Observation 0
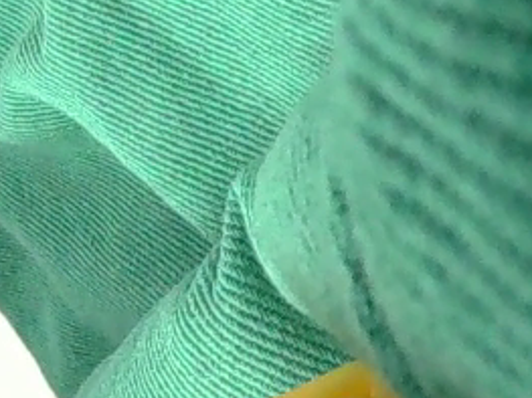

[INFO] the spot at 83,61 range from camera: 15 centimetres
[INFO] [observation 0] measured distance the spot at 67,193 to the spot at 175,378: 7 centimetres
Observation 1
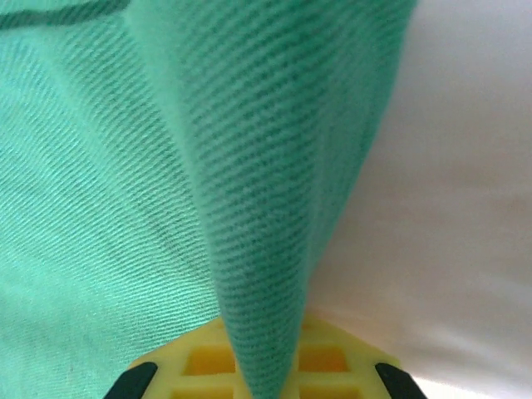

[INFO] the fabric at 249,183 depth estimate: 7 centimetres
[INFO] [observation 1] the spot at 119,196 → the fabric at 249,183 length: 4 centimetres
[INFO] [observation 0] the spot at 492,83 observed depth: 6 centimetres
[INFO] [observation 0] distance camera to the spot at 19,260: 21 centimetres
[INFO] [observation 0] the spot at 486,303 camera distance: 6 centimetres
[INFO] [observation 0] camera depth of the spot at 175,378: 13 centimetres
